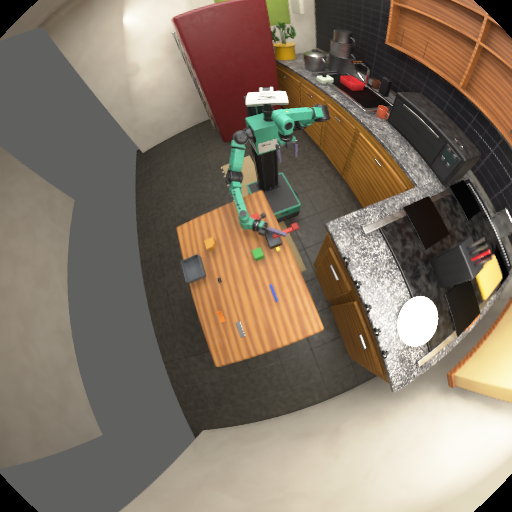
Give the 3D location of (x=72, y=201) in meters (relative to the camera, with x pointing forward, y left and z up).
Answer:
(2.917, 3.874, 1.151)

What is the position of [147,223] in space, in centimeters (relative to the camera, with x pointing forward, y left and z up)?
(233.8, 140.3, 42.0)

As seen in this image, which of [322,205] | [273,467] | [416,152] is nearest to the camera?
[273,467]

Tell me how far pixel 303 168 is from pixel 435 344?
2151 mm

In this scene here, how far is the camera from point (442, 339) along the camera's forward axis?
701 mm

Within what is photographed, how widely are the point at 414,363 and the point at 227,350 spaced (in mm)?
1028

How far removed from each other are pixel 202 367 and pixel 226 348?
0.991 meters

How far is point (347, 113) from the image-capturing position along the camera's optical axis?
1.329 m

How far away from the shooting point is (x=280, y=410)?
150.5 cm

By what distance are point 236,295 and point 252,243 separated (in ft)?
1.027

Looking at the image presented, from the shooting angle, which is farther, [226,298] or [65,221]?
[65,221]

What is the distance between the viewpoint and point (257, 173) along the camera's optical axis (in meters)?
1.634

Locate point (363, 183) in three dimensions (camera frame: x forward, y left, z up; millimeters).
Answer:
(1636, -1011, 682)

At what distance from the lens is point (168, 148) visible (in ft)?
8.953

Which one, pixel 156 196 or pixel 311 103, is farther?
pixel 156 196

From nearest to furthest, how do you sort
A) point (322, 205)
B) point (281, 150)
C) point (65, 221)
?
point (322, 205) < point (281, 150) < point (65, 221)

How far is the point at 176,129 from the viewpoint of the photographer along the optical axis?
2.736 m

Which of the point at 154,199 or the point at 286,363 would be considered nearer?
the point at 286,363

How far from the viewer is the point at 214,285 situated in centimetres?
114.1

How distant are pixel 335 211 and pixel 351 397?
5.937ft

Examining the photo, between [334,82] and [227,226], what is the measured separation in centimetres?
186.9

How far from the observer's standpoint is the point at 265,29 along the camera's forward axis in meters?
1.106

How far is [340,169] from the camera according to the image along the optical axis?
1.933 metres
